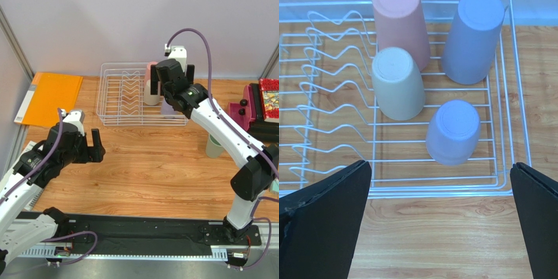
the dish rack at (440, 189) vs the beige cup at (399, 83) farther: The dish rack.
point (379, 178) vs the pink cup at (399, 29) farther: Point (379, 178).
point (528, 79) vs the tall lavender cup at (472, 39) farther: Point (528, 79).
